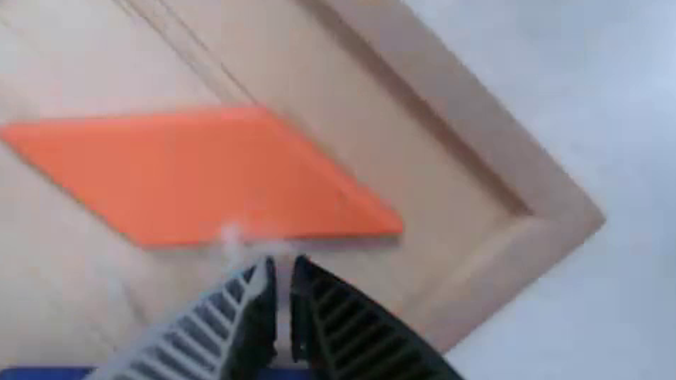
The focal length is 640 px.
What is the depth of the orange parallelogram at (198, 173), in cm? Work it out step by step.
Real size ≈ 2.8 cm
Endpoints: (196, 108), (202, 244)
Apparent size = √((202 - 196)² + (244 - 108)²) = 136 px
Distance from the camera = focal length × real size / apparent size = 640 × 2.8 / 136 = 13.2 cm
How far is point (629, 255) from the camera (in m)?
0.13
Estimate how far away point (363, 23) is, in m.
0.12
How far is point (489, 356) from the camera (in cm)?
13.5
